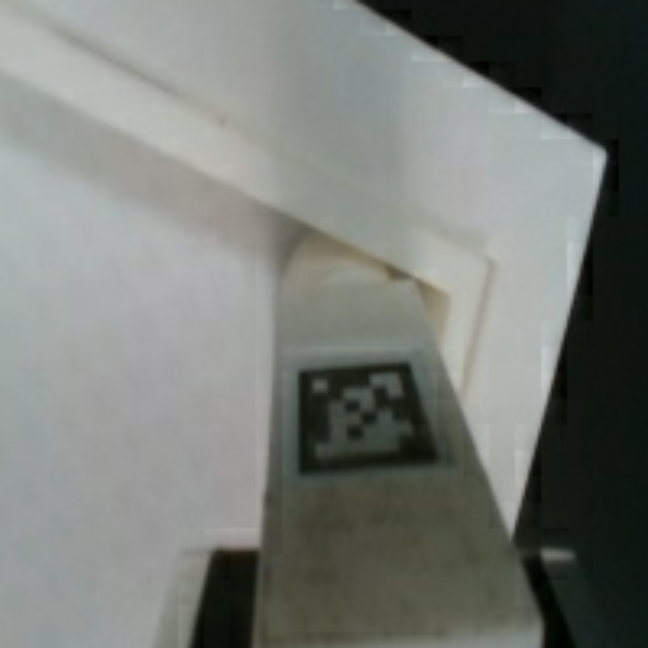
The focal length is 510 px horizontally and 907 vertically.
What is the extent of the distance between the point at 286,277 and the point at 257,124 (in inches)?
0.85

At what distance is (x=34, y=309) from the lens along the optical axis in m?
0.135

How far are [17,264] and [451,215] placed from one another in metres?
0.108

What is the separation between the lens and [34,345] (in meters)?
0.137

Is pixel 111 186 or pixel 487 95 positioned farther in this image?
pixel 111 186

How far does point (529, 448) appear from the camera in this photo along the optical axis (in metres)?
0.128

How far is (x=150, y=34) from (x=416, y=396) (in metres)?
0.064

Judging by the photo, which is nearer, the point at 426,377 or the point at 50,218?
the point at 426,377

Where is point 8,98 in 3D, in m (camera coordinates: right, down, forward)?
(-0.075, -0.030, 0.124)

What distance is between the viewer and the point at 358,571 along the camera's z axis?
6.3cm

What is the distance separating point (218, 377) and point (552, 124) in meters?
0.092

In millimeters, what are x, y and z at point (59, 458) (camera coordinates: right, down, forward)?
(-73, 21, 144)

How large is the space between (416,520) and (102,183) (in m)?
0.098

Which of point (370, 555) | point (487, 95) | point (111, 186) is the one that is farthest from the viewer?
point (111, 186)

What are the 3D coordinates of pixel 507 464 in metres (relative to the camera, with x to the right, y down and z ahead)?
(0.046, 0.020, 0.128)

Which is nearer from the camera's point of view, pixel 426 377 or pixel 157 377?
pixel 426 377

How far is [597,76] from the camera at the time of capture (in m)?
0.137

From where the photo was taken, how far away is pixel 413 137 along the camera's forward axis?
0.356ft

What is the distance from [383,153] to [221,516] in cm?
8.1

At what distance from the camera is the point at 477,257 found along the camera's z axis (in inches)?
4.55

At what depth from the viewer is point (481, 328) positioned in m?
0.119

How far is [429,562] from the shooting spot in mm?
64

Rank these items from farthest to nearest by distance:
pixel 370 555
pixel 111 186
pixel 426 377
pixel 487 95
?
pixel 111 186, pixel 487 95, pixel 426 377, pixel 370 555
